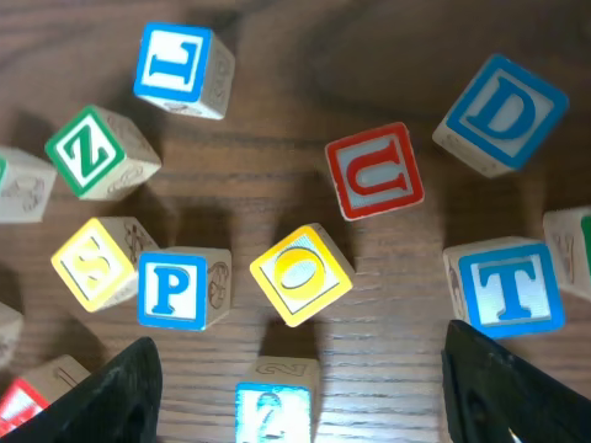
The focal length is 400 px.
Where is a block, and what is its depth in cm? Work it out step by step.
Location: (506, 112)
Edges: (463, 91), (538, 146)
Apparent size = √((538 - 463)² + (146 - 91)²) = 93 px
Physical size ≈ 3.2 cm
Distance from the camera = focal length · physical size / apparent size = 400 · 3.2 / 93 = 13.8 cm
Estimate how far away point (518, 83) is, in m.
0.136
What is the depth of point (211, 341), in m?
0.190
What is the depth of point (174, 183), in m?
0.193
